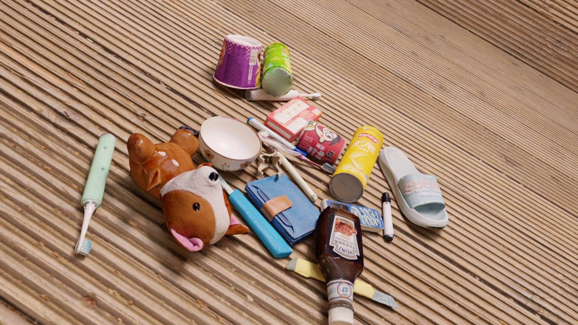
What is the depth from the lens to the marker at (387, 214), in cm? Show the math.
Opposite edges: (385, 192), (389, 241)
Physical span across the line of sight ≈ 10.0 cm
Span in pixels = sqrt((389 - 385)^2 + (241 - 192)^2) = 49 px
Focal length ≈ 410 px
Depth = focal length * physical span / span in pixels = 410 * 10.0 / 49 = 83.7 cm
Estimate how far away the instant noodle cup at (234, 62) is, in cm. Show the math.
Opposite edges: (237, 34), (237, 88)
Physical span across the line of sight ≈ 12.2 cm
Span in pixels = 88 - 34 = 54 px
Depth = focal length * physical span / span in pixels = 410 * 12.2 / 54 = 92.6 cm
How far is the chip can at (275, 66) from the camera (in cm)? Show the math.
Opposite edges: (277, 42), (277, 97)
Physical span across the line of sight ≈ 13.3 cm
Span in pixels = 97 - 42 = 55 px
Depth = focal length * physical span / span in pixels = 410 * 13.3 / 55 = 99.1 cm
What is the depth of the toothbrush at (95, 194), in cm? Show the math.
Opposite edges: (107, 133), (78, 253)
Physical span across the line of sight ≈ 17.8 cm
Span in pixels = sqrt((107 - 78)^2 + (253 - 133)^2) = 123 px
Depth = focal length * physical span / span in pixels = 410 * 17.8 / 123 = 59.3 cm
